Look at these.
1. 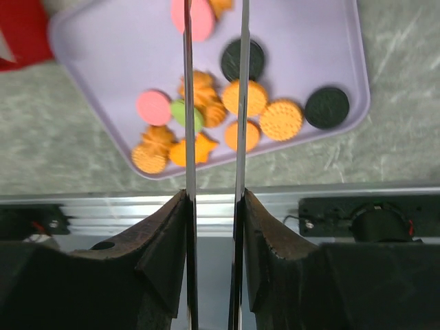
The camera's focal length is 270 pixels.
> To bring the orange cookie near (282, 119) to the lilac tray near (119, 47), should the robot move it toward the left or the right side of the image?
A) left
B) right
A
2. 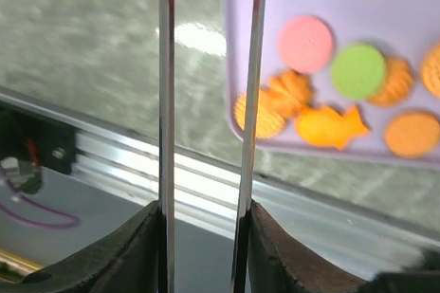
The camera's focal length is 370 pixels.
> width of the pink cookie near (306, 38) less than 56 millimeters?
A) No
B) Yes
B
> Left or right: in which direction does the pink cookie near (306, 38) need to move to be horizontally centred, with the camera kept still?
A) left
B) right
A
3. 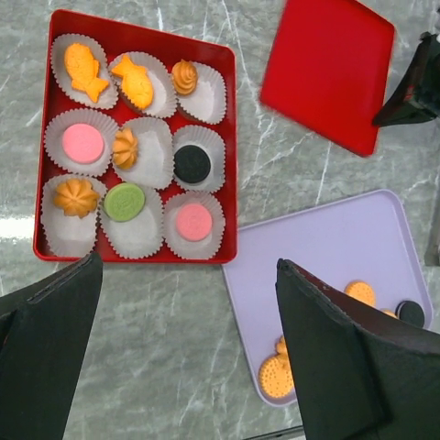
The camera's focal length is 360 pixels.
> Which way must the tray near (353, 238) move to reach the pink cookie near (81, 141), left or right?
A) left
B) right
A
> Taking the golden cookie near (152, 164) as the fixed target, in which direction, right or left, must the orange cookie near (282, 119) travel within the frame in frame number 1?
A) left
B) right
A
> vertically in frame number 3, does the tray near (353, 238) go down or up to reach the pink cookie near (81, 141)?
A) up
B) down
A
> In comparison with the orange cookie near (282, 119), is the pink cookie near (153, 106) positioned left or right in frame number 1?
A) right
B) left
B
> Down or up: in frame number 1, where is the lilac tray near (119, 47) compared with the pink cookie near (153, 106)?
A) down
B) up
B
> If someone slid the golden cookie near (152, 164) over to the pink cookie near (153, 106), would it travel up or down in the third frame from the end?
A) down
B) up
B
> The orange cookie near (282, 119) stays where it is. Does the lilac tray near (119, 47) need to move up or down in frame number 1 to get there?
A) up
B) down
B
